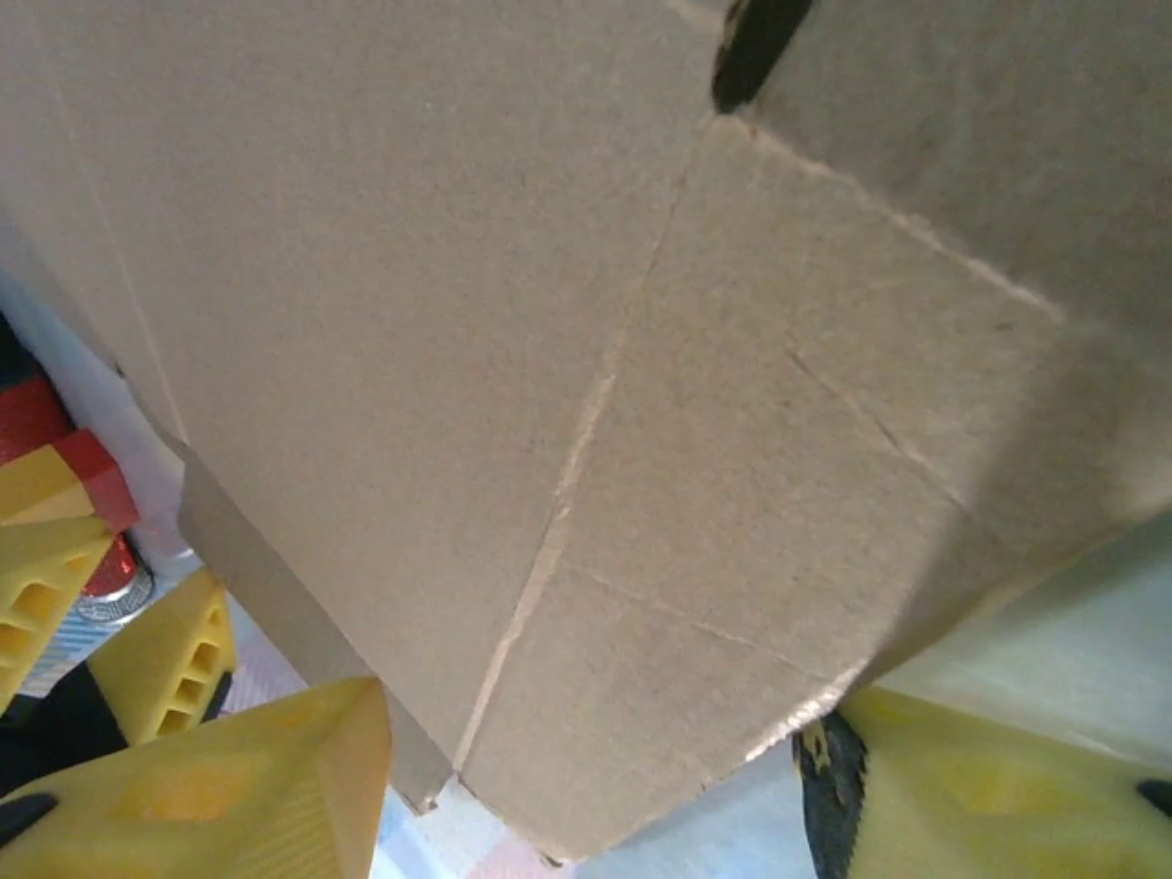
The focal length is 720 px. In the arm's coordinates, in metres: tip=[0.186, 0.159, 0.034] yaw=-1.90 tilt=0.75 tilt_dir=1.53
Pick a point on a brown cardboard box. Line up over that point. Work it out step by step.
Brown cardboard box: at (599, 420)
Where the gripper would land: (649, 650)
Offset right in the image ≈ -0.009 m
Offset up in the image ≈ 0.036 m
Image right, in the arm's axes = (cos(yaw), sin(yaw)) = (cos(-1.90), sin(-1.90)) = (-0.323, -0.946)
Image up, in the arm's axes = (-sin(yaw), cos(yaw)) = (0.946, -0.323)
Move = offset right * image right + offset up * image up = -0.009 * (-0.323, -0.946) + 0.036 * (0.946, -0.323) = (0.037, -0.003) m
Goal = tip + move = (0.186, 0.159) + (0.037, -0.003) = (0.223, 0.156) m
Length of the move = sqrt(0.037^2 + (-0.003)^2) = 0.037 m
Lined up already (within 0.02 m)? 0.037 >= 0.02, so no
